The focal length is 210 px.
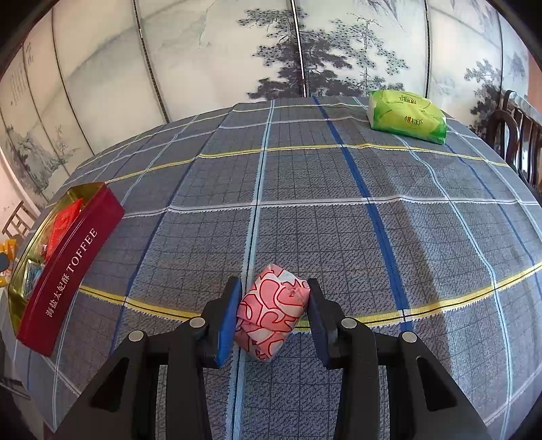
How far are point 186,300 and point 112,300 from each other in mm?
85

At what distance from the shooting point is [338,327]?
74 mm

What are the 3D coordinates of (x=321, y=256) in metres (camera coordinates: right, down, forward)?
(0.036, 0.019, 0.148)

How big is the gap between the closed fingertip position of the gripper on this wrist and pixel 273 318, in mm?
33

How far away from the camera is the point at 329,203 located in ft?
0.599

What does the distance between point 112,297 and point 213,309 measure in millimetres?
137

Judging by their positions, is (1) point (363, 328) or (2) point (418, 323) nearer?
(1) point (363, 328)

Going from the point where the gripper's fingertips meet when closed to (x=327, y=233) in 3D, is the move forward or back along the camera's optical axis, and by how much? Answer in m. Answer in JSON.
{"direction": "forward", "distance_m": 0.031}

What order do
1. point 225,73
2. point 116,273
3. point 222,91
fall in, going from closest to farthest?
point 116,273, point 225,73, point 222,91

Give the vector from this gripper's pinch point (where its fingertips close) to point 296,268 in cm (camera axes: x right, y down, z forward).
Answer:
(1.6, -0.9, 1.5)

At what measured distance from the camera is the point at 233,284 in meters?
0.106

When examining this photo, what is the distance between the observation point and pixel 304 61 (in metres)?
0.471

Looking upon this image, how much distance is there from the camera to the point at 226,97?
57.6cm

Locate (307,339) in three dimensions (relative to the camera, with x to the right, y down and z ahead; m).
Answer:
(0.021, 0.065, 0.110)

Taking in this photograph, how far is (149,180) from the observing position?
0.885 feet

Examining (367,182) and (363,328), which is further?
(367,182)

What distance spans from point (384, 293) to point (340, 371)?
2.30 inches

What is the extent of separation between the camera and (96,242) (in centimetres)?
18.3

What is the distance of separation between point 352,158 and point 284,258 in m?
0.157

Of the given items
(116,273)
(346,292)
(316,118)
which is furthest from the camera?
(316,118)

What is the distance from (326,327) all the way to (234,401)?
0.076 meters

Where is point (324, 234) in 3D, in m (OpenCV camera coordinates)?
(0.041, 0.004, 0.160)

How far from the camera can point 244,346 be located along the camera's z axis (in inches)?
3.80

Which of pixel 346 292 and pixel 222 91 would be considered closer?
pixel 346 292

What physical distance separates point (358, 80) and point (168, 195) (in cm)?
66.2

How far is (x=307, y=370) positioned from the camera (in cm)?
9.7

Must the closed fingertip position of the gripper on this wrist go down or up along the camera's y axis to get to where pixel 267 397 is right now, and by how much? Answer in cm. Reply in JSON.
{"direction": "down", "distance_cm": 5.8}
